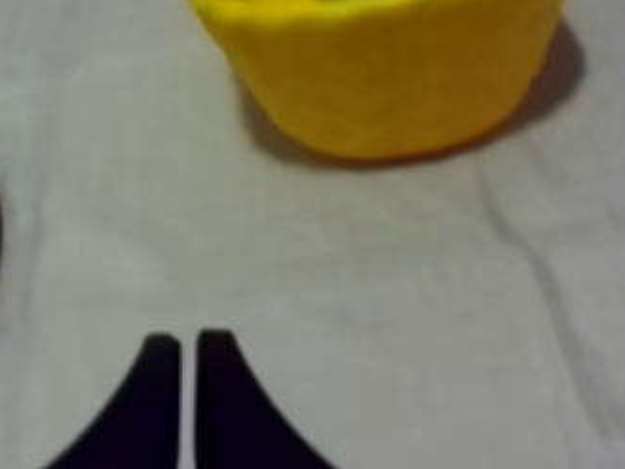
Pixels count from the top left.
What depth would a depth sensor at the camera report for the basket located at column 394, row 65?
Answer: 293mm
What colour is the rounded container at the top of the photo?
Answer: The container is yellow.
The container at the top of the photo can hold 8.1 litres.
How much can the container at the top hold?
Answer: 8.1 litres
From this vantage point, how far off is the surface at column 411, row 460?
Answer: 266mm
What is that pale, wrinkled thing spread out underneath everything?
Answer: It looks like a piece of cloth.
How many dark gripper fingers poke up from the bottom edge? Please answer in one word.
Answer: Two
